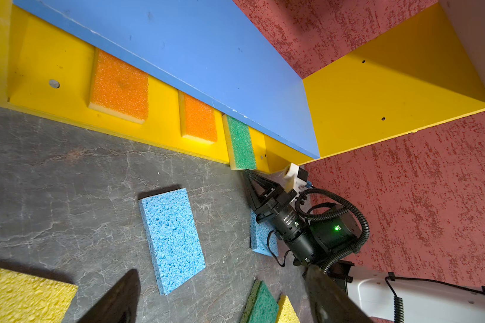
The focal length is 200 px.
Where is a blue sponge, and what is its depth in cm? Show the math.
Location: (177, 256)
Endpoints: (149, 248), (197, 235)
Apparent size = sqrt((197 - 149)^2 + (248 - 235)^2) = 50 px
Physical size ≈ 7.4 cm
Distance from the camera = focal length * physical size / apparent size = 200 * 7.4 / 50 = 29.6 cm
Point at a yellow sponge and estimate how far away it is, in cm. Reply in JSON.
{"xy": [5, 305], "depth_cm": 16.1}
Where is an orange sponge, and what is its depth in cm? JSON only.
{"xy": [119, 82], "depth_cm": 26.5}
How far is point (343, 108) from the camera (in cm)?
43.7
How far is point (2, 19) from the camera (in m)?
0.125
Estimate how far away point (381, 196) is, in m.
0.642
